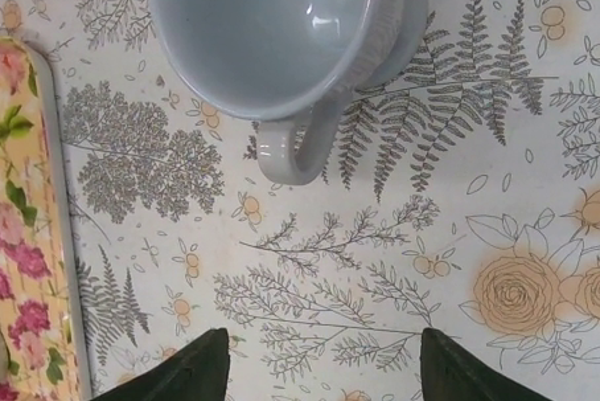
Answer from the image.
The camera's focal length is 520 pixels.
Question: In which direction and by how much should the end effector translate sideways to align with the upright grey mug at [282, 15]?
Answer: left 2.0 cm

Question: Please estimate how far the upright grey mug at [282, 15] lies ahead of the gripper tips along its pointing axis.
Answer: about 15.6 cm

